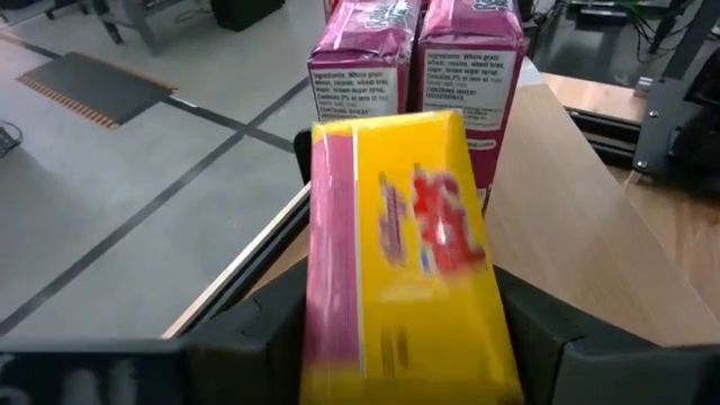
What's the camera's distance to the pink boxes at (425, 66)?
Approx. 15.0cm
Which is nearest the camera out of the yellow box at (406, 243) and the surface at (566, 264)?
The yellow box at (406, 243)
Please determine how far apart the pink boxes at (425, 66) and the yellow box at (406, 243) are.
Approx. 9.7cm
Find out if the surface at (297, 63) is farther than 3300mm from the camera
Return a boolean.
False
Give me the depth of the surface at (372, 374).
Approx. 7.0cm
